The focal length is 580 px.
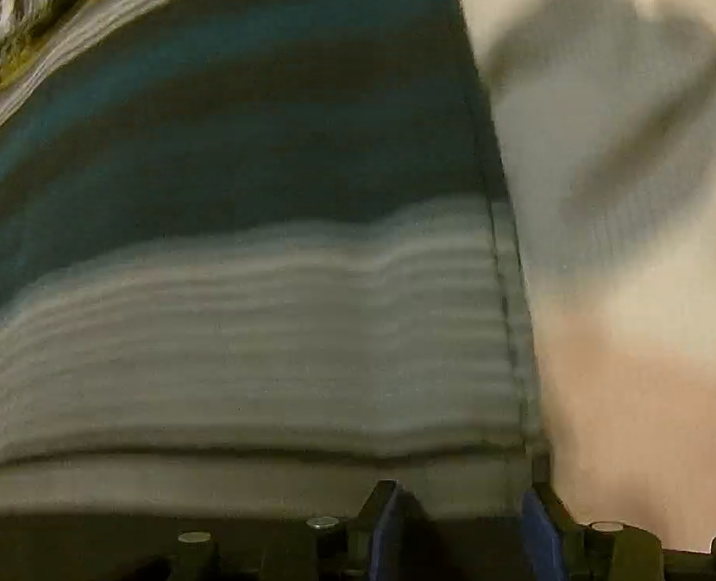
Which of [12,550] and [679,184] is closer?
[679,184]

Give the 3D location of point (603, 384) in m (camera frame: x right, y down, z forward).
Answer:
(0.067, 0.025, 0.149)

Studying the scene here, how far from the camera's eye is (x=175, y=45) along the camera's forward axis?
27.2 cm

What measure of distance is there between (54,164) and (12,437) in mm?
140

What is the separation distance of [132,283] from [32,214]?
4.14 inches

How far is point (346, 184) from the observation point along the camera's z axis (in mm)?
204

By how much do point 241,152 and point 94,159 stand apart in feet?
0.30

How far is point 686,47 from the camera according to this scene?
0.17 metres

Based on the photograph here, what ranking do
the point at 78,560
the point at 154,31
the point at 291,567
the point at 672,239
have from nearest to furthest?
the point at 291,567, the point at 672,239, the point at 78,560, the point at 154,31

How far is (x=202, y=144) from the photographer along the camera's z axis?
236 mm

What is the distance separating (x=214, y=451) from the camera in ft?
0.61

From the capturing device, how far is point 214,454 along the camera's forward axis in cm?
18.6

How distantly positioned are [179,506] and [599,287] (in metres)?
0.15

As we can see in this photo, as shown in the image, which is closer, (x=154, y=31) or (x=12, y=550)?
(x=12, y=550)

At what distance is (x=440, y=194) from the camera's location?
0.19 metres

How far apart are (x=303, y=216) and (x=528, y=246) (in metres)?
0.08

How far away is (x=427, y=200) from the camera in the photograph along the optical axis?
7.51 inches

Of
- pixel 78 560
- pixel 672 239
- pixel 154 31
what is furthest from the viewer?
pixel 154 31

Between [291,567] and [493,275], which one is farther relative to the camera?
[493,275]

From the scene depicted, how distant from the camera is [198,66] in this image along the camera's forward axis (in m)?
0.26

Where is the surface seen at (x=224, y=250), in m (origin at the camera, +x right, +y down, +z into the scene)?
(-0.049, -0.015, 0.212)

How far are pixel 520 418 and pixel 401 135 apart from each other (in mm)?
107

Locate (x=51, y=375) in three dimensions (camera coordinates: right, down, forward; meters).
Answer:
(-0.135, 0.032, 0.230)
